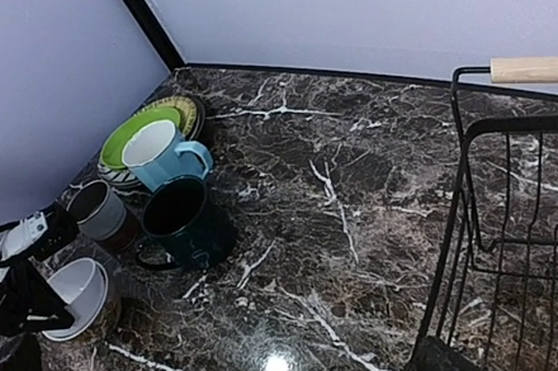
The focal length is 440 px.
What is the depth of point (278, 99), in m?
0.688
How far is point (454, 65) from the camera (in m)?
0.533
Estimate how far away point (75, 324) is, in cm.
44.1
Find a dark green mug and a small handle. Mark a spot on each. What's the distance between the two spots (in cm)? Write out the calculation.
Dark green mug: pixel (197, 228), depth ≈ 46.3 cm
Small handle: pixel (538, 70), depth ≈ 23.4 cm
Gap across the image ≈ 27.6 cm
Depth gap = 46.3 - 23.4 = 22.9 cm
Straight-line distance = sqrt(gap across the image^2 + depth gap^2) = sqrt(27.6^2 + 22.9^2) = 35.9 cm
